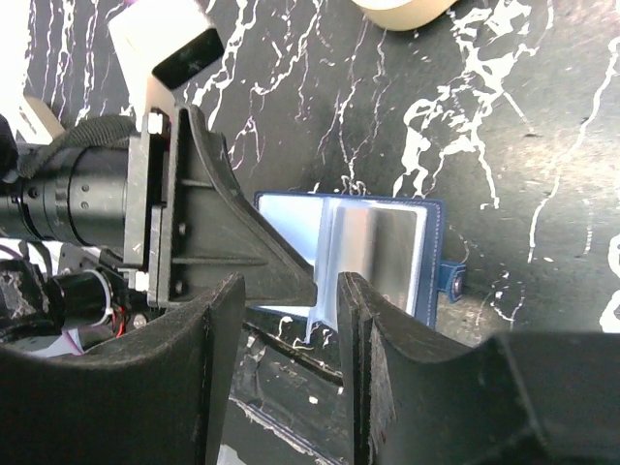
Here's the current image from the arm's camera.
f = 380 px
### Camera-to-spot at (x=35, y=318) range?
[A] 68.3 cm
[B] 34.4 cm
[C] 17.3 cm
B

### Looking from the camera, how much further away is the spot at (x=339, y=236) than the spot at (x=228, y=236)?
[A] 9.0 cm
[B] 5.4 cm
A

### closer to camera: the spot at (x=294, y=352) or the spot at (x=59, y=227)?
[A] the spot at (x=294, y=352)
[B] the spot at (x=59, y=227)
B

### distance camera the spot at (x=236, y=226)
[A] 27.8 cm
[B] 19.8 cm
B

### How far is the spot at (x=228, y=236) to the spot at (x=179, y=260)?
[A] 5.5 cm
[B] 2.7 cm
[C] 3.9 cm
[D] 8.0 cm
B

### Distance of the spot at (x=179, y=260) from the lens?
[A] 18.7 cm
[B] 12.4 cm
A

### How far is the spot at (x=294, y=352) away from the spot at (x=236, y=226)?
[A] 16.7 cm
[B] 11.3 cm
A

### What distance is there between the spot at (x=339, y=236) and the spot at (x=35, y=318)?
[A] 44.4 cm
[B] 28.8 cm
B

